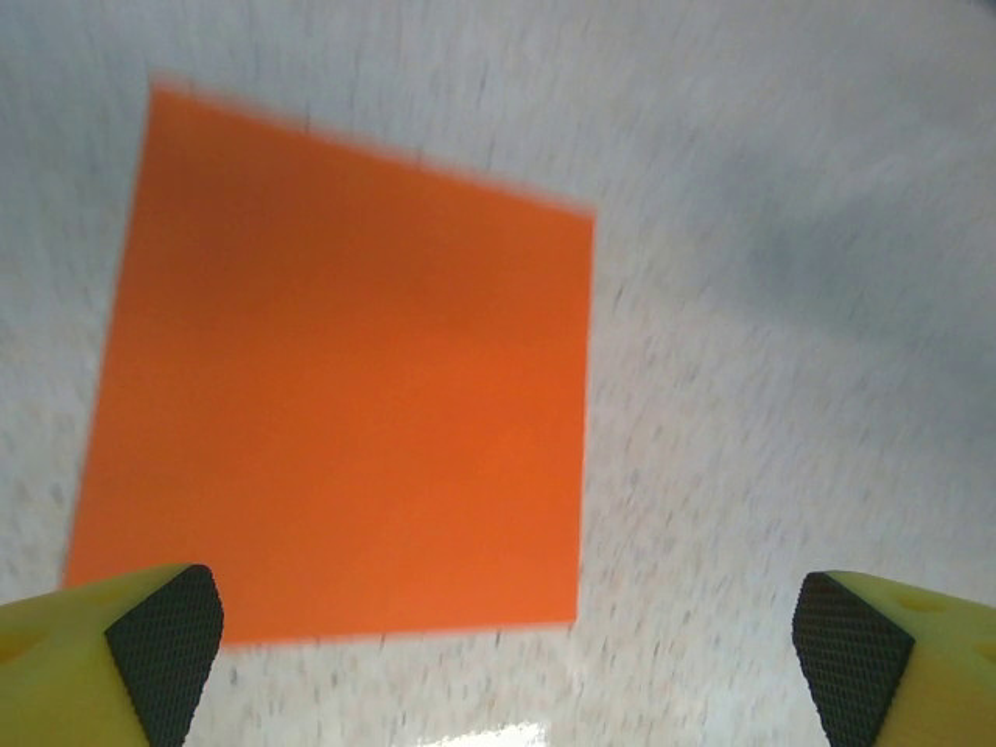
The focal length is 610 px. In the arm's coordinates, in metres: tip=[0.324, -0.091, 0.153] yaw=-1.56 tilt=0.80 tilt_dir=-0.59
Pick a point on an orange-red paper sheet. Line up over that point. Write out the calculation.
Orange-red paper sheet: at (340, 413)
Where the gripper would land: (308, 524)
Error right in the picture ~ 0.009 m
Error up in the picture ~ 0.041 m
Picture right, in the arm's axes = (cos(yaw), sin(yaw)) = (cos(-1.56), sin(-1.56)) = (0.011, -1.000)
Picture up, in the arm's axes = (-sin(yaw), cos(yaw)) = (1.000, 0.011)
Move = error right * picture right + error up * picture up = 0.009 * (0.011, -1.000) + 0.041 * (1.000, 0.011) = (0.041, -0.009) m
New position = tip + move = (0.324, -0.091) + (0.041, -0.009) = (0.365, -0.100) m
Distance to move = sqrt(0.041**2 + (-0.009)**2) = 0.042 m
Already lined up (within 0.02 m)? 0.042 >= 0.02, so no
